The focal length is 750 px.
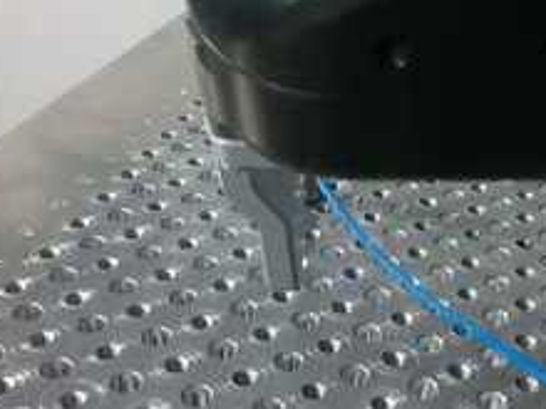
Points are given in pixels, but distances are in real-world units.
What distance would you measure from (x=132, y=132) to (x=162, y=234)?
86 mm

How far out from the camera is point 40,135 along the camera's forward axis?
34.3 centimetres

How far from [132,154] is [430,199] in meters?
0.126

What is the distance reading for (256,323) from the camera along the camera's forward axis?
23.5cm

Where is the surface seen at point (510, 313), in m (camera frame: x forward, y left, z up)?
(0.242, -0.078, -0.036)

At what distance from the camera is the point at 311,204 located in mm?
299

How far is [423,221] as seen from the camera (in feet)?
0.954

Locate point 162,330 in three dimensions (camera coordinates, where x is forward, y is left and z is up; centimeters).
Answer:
(23.2, 3.3, -3.8)

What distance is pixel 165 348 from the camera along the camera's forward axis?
22.5cm

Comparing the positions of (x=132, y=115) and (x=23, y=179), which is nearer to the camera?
(x=23, y=179)

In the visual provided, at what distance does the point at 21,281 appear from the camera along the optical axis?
0.826 ft

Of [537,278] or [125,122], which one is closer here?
[537,278]

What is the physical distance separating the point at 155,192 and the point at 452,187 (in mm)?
122

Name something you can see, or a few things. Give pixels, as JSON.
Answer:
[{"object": "thin blue cable", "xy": [440, 313]}]

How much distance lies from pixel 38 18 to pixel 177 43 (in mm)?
990

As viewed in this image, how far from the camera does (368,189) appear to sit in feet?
1.020

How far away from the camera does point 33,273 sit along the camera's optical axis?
0.255 m

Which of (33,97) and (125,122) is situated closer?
(125,122)
